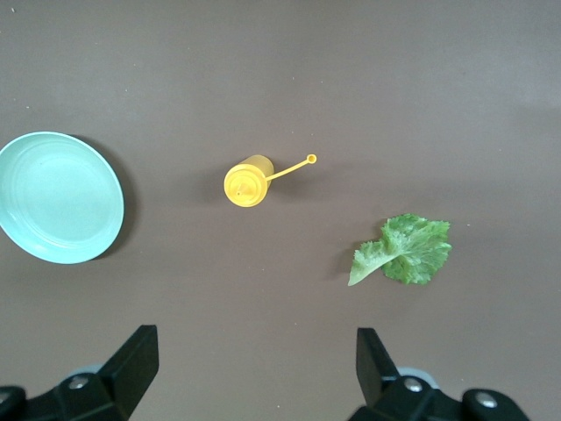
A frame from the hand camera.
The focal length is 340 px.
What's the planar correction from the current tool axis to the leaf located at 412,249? 20.9 centimeters to the right and 3.7 centimeters down
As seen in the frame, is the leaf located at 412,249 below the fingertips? no
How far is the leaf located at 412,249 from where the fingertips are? 40.1 centimeters
